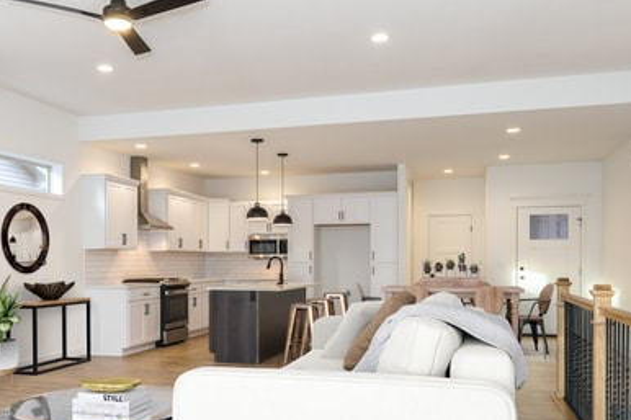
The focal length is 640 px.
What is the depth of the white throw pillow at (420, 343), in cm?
235.4
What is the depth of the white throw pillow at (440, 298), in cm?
348.2
